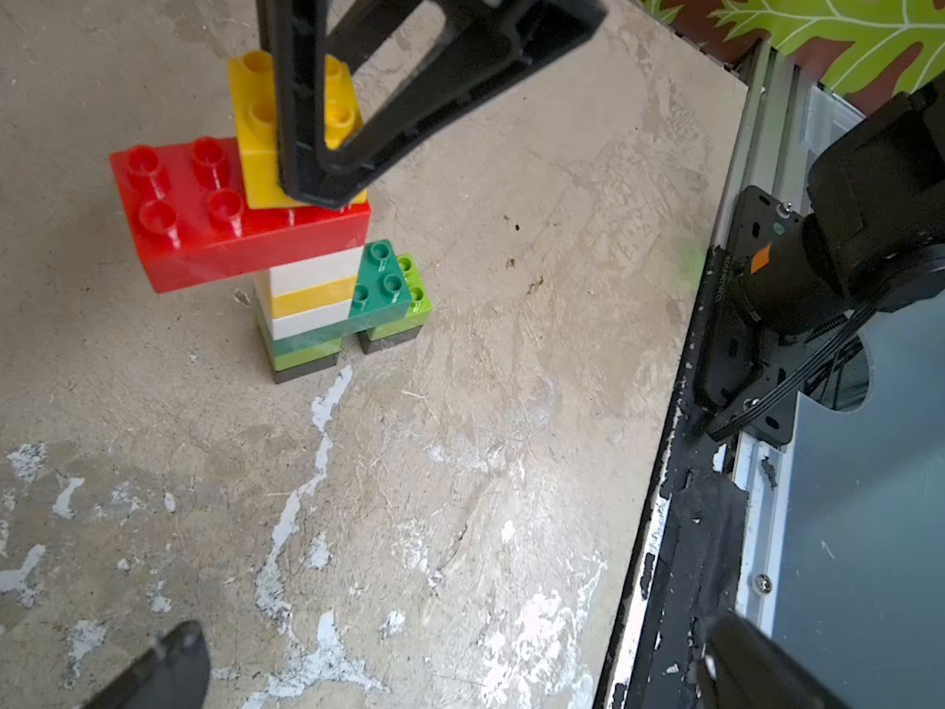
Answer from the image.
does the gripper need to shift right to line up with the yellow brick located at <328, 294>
No

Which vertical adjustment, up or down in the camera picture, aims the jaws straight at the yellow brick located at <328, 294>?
Go up.

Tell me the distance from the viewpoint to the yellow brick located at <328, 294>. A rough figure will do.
I'd say 19 centimetres.

